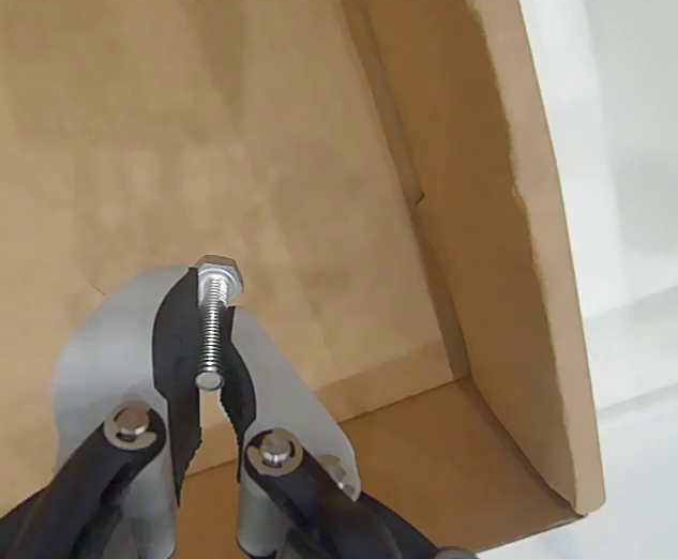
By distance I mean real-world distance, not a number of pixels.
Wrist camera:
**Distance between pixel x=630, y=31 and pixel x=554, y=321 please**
Roughly 102 millimetres in a straight line.

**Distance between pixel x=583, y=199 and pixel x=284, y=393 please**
Roughly 132 millimetres in a straight line.

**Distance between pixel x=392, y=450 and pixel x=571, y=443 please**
Roughly 66 millimetres in a straight line.

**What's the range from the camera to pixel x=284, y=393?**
About 102 millimetres from the camera.

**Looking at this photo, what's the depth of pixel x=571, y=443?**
Close to 134 millimetres.

